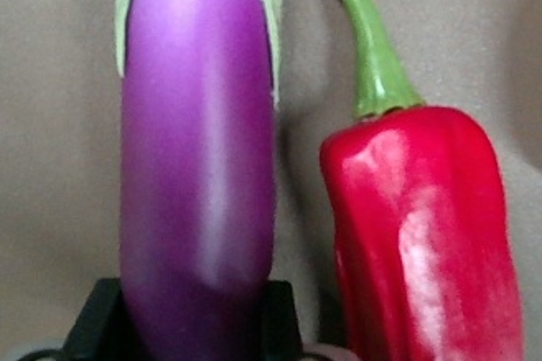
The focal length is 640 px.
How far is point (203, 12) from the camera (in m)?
0.120
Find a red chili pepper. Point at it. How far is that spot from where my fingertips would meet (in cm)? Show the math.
Where the fingertips would meet: at (192, 342), depth ~ 16.4 cm
Red chili pepper: at (427, 276), depth ~ 13.5 cm
Ahead = object depth - fingertip depth = 13.5 - 16.4 = -2.9 cm
Right of the fingertips ~ 5.2 cm
Down from the fingertips ~ -2.5 cm
Straight-line distance = sqrt(ahead**2 + right**2 + down**2) = sqrt((-2.9)**2 + 5.2**2 + (-2.5)**2) = 6.5 cm
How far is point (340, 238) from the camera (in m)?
0.145
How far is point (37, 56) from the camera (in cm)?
16.7
